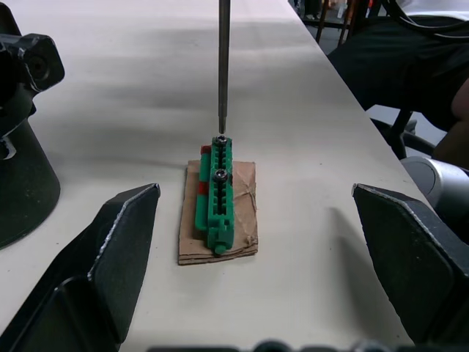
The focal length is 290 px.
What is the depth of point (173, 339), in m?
0.082
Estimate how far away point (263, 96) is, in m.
0.191
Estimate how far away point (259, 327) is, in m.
0.085
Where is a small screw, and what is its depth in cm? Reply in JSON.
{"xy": [220, 176], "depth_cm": 10.2}
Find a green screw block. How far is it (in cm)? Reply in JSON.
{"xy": [214, 208], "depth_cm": 9.6}
